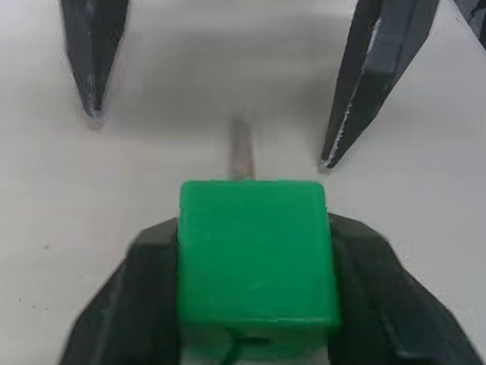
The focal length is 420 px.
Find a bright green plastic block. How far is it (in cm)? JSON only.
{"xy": [257, 281], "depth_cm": 7.2}
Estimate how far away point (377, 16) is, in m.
0.099
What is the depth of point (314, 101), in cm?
13.6
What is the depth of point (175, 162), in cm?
12.0
